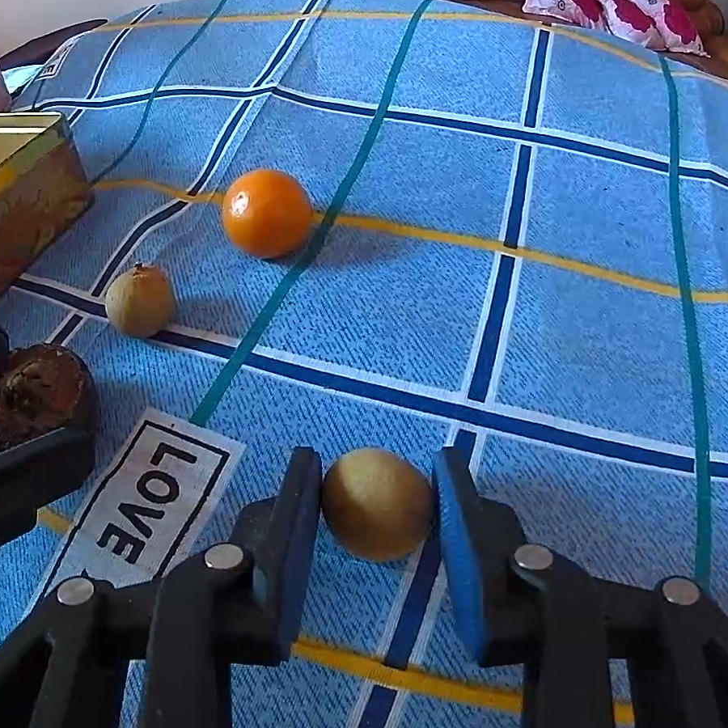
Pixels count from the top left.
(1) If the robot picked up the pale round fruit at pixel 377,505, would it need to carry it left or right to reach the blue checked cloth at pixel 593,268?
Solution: right
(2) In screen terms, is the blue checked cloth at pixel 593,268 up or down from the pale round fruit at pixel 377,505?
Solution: up
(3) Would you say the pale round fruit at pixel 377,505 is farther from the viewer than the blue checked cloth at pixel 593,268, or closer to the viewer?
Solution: closer
